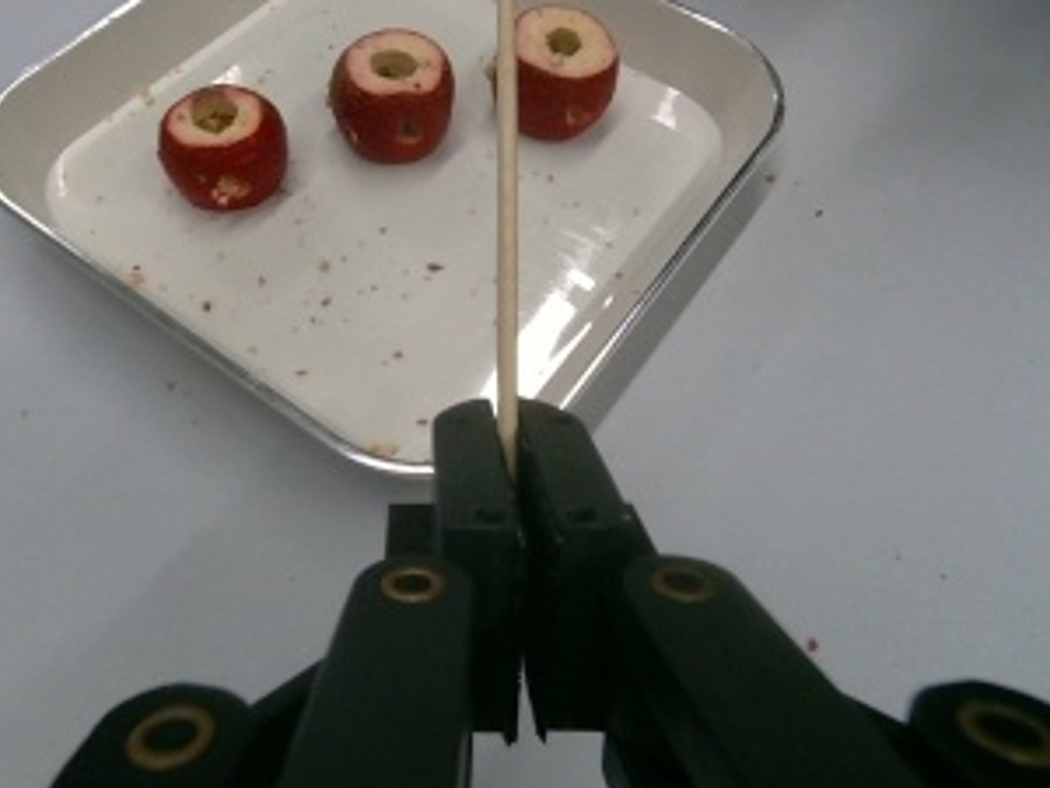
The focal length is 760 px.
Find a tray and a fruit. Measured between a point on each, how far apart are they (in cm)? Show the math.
Tray: at (323, 288), depth ~ 17.1 cm
Fruit: at (222, 131), depth ~ 17.5 cm
Gap in the image plane ~ 4.4 cm
Depth gap = 17.5 - 17.1 = 0.4 cm
Total distance = sqrt(gap in the image plane**2 + depth gap**2) = sqrt(4.4**2 + 0.4**2) = 4.4 cm
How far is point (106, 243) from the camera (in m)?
0.176
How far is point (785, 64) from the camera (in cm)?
21.4
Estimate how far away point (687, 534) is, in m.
0.149
